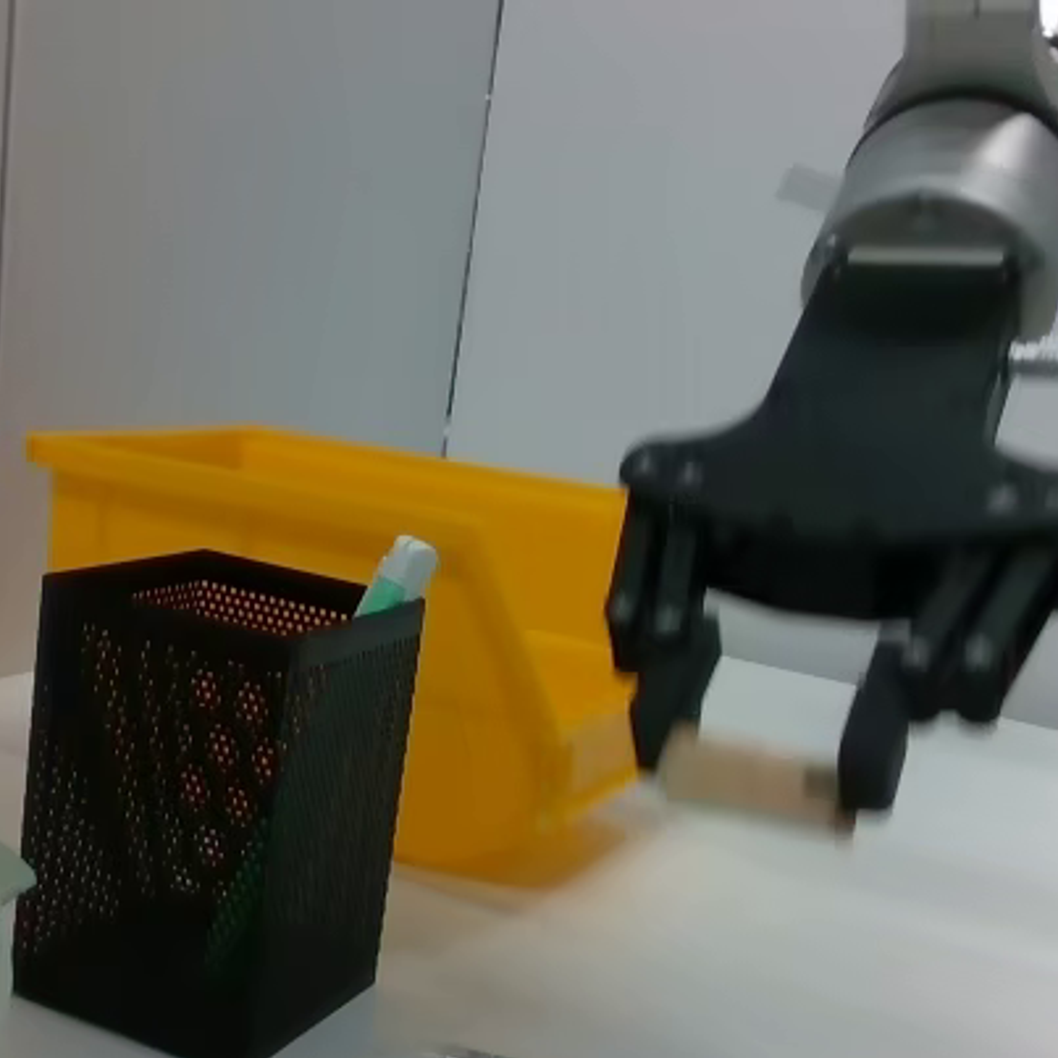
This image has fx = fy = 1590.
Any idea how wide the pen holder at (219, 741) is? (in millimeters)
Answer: The pen holder at (219, 741): about 96 mm.
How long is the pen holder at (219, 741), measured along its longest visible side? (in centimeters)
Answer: close to 13.5 cm
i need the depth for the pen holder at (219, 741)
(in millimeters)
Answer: Depth: 371 mm.
